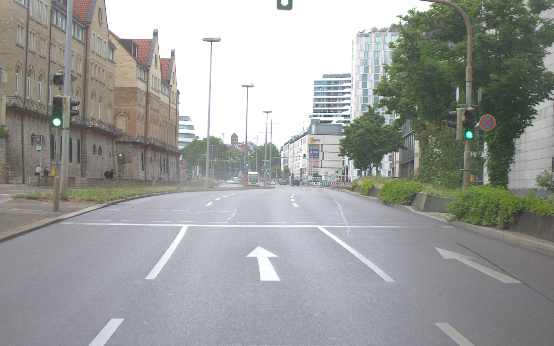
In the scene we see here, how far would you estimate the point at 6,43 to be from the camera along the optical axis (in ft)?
253

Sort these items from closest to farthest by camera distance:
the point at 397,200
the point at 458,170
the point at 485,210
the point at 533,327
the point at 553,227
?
1. the point at 533,327
2. the point at 553,227
3. the point at 485,210
4. the point at 397,200
5. the point at 458,170

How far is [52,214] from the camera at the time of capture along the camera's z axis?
24.3 meters

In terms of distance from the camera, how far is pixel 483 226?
20718mm

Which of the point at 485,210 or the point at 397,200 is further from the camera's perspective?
the point at 397,200

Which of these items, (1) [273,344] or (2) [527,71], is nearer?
(1) [273,344]

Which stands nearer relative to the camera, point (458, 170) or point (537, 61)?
point (537, 61)

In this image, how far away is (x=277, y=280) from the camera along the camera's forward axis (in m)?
12.6

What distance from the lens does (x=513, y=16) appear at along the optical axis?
3267 centimetres

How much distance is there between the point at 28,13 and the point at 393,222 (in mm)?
60710

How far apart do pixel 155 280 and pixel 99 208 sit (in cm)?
1627

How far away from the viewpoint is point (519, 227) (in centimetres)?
1912

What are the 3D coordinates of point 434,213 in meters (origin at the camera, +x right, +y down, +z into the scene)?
(4.44, 1.22, 27.51)

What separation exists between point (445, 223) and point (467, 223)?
4.15 ft

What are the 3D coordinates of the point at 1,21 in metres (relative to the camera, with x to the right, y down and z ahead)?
(-21.43, -11.53, 77.27)

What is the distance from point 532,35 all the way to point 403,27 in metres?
13.2

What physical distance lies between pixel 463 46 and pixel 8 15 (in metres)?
51.4

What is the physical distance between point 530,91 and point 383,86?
24.6 meters

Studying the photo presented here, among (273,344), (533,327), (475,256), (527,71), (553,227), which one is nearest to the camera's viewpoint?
(273,344)

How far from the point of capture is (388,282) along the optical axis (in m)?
12.3

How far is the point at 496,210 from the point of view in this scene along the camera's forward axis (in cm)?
2068

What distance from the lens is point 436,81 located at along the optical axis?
1781 inches

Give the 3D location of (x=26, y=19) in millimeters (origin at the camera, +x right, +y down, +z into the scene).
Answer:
(-19707, -11866, 78454)
